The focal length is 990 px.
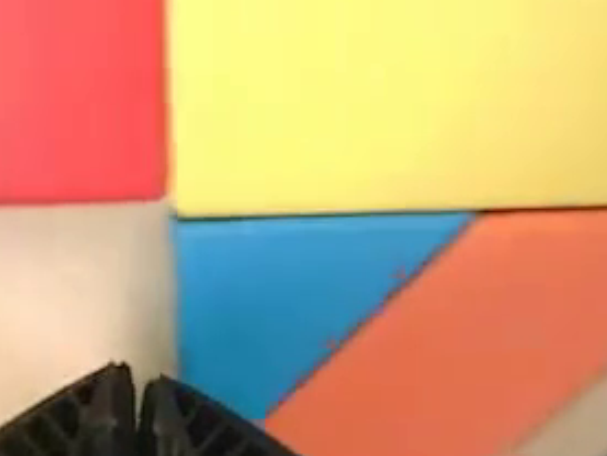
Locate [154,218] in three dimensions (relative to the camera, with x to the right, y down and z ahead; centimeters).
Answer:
(-1.8, -0.1, 11.8)

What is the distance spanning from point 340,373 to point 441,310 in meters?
0.014

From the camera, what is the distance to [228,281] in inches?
4.54

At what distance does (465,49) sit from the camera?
0.360 ft

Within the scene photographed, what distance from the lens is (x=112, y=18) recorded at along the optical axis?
4.10 inches

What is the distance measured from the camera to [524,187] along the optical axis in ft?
0.379

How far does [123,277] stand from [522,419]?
0.170 feet

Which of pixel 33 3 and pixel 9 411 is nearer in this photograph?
pixel 33 3

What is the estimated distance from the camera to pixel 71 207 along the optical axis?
4.58 inches

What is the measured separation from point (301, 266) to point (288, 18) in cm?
2.8

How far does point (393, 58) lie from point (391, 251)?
22 mm

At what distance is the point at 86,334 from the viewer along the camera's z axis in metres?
0.122

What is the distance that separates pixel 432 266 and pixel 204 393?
3.1 centimetres

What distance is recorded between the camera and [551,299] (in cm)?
12.1

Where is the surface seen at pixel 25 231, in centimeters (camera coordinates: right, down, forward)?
(-3.3, 0.0, 11.7)

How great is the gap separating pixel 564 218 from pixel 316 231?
0.092 feet

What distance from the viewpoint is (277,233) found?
11.4cm

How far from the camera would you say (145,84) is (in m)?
0.107

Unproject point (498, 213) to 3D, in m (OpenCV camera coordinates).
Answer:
(0.022, -0.002, 0.117)
